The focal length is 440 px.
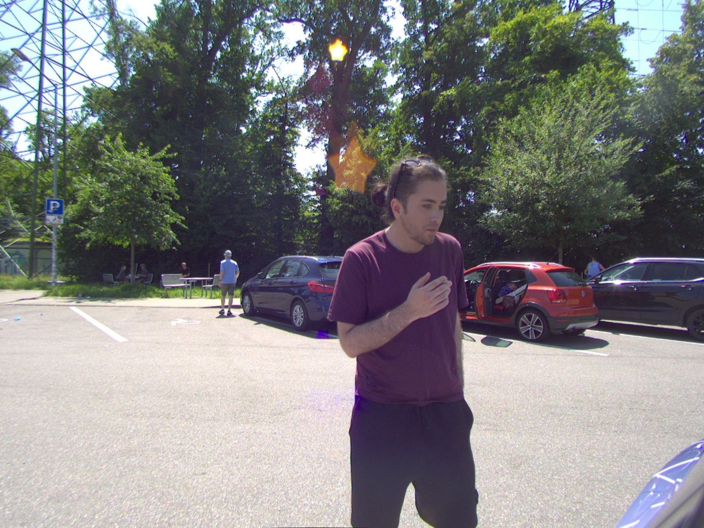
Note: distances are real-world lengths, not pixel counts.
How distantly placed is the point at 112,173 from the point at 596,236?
868 inches

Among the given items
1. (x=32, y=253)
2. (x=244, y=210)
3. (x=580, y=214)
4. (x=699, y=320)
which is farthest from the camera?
(x=32, y=253)

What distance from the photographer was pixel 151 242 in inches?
700

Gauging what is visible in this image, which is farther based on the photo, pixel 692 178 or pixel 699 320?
pixel 692 178

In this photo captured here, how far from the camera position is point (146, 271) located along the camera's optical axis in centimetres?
2275

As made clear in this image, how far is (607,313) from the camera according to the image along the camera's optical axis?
1025 cm

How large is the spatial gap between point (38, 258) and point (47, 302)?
21.8 meters

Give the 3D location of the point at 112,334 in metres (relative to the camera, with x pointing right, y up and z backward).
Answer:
(-4.67, -1.32, -8.16)

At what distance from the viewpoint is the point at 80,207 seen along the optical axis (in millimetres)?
28354

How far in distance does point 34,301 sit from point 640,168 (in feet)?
87.0

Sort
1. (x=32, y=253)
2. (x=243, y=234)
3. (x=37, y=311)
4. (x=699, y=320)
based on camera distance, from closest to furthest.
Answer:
(x=699, y=320) < (x=37, y=311) < (x=243, y=234) < (x=32, y=253)

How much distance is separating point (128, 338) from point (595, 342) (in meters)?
8.61

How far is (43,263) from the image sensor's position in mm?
36050

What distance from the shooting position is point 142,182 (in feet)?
59.6

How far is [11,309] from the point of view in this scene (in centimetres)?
1190

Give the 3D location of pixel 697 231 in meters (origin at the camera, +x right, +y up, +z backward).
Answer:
(15.69, 1.46, -21.25)

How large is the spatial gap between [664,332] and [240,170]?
2563cm

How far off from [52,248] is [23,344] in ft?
104

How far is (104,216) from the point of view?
1683 cm

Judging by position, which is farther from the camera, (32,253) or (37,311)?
(32,253)

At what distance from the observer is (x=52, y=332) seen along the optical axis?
27.2ft

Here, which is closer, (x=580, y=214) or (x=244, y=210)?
(x=580, y=214)

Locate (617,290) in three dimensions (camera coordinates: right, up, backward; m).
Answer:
(5.74, -0.56, -10.02)
